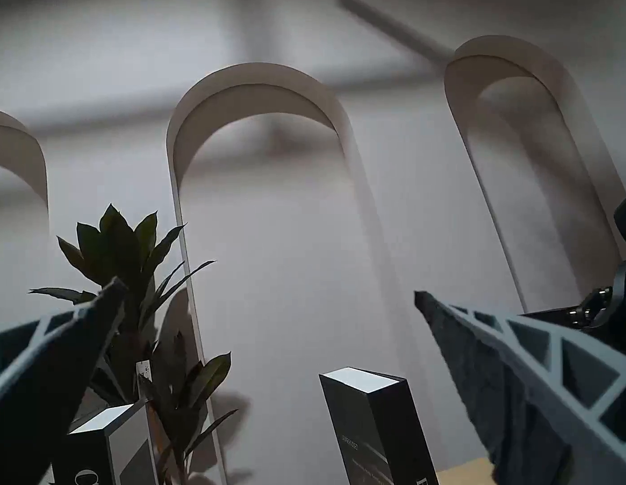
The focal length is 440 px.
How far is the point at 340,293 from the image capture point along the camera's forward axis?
74.37 inches

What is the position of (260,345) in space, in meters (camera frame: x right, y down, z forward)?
(-0.209, 0.421, 1.796)

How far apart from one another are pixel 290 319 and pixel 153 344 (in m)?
0.563

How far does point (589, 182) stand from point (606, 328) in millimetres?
2427

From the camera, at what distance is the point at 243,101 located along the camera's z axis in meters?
2.014

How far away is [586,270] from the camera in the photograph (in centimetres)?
211.2

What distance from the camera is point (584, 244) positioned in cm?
214.2

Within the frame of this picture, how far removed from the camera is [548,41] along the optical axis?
2.169 metres

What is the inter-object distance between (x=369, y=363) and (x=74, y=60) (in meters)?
1.825

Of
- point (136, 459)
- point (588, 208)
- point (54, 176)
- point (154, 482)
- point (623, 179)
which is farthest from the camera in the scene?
point (588, 208)

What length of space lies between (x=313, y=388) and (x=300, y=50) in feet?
4.824

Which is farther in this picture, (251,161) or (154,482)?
(251,161)

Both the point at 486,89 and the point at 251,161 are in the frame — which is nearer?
the point at 251,161

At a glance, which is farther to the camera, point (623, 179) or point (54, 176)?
point (623, 179)

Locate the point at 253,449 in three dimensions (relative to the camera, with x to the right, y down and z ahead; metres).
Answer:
(-0.222, 0.808, 1.709)

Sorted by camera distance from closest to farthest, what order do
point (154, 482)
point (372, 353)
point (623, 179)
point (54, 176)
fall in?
point (154, 482) → point (54, 176) → point (372, 353) → point (623, 179)

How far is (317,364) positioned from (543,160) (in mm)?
1543

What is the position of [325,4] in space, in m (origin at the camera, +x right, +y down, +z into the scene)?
(0.072, -1.157, 1.994)

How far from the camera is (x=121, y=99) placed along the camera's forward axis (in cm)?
171.3

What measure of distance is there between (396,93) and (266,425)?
1515mm

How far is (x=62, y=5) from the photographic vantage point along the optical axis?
5.782 feet

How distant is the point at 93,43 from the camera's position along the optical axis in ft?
5.734

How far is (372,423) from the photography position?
1.133ft
